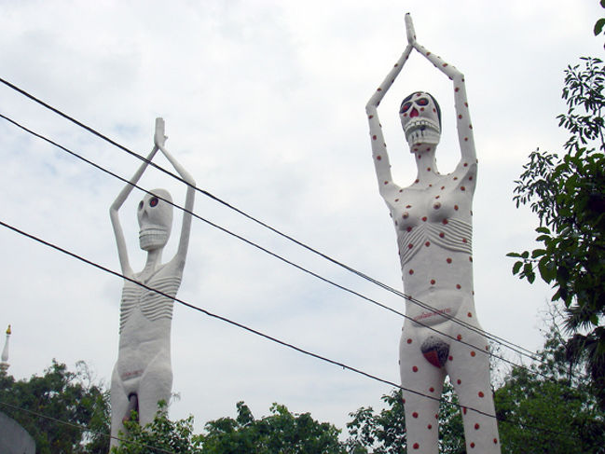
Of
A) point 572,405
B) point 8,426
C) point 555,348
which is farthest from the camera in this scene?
point 555,348

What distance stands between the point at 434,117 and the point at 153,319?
595 cm

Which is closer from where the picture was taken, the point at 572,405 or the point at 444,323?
the point at 444,323

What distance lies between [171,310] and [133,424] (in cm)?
236

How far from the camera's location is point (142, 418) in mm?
12428

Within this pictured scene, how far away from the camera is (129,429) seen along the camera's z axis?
12.0 meters

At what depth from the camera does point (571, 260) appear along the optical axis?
5.54 m

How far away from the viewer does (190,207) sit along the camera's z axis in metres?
13.0

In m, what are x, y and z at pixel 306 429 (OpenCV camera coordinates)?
(0.09, 4.89, 18.14)

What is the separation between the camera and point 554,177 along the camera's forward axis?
597 cm

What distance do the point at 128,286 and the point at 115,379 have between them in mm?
1715

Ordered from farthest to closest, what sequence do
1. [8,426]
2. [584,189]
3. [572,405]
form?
[572,405] > [8,426] > [584,189]

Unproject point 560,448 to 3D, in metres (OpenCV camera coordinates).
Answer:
(4.88, 4.19, 14.19)

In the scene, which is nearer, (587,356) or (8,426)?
(8,426)

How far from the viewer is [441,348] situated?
938 cm

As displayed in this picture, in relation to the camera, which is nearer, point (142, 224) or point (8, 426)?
point (8, 426)

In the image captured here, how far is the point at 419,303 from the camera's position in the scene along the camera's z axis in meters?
9.71

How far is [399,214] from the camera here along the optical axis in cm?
1047

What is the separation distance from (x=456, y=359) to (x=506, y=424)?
7240 mm

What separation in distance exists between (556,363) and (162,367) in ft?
34.8

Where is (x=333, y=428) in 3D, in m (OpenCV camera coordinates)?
(0.75, 4.94, 18.42)

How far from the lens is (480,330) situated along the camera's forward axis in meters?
9.51

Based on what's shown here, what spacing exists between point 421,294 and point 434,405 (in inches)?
55.9
